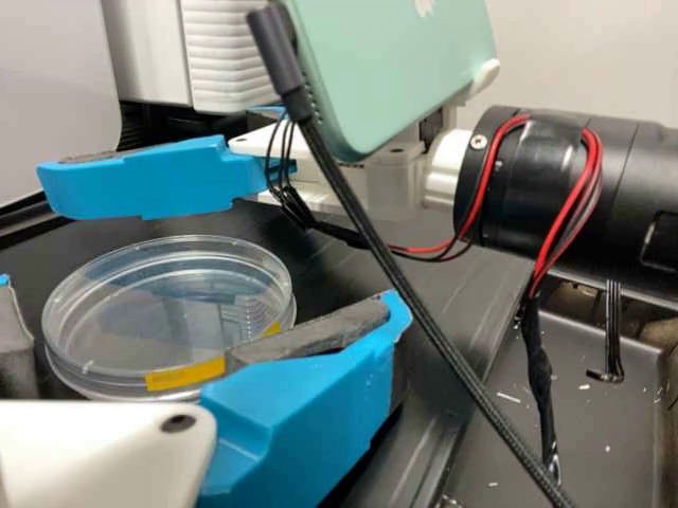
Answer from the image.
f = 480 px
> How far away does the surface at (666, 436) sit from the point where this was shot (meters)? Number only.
0.347
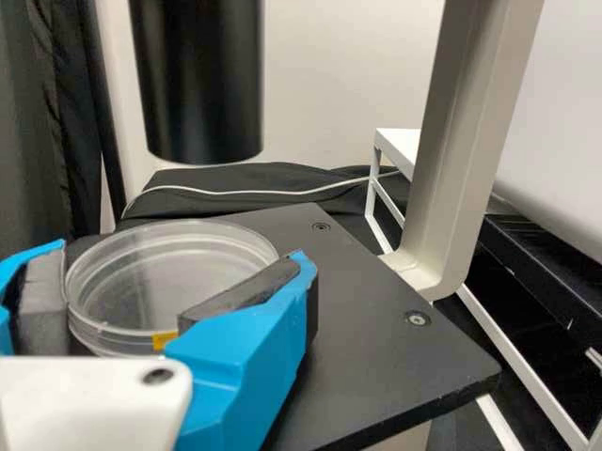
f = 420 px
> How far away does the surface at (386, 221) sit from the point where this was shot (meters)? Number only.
0.633
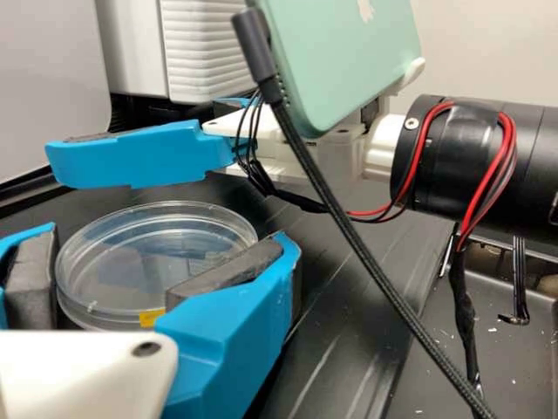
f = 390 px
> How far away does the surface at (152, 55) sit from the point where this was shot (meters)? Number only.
0.348
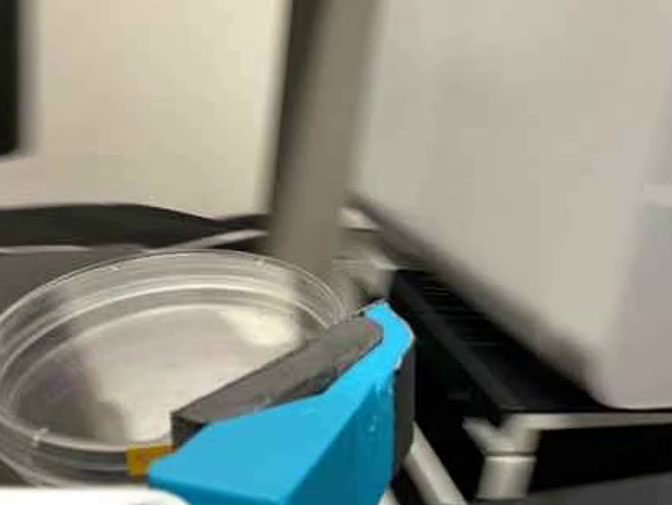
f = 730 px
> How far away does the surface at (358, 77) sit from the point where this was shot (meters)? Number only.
0.288
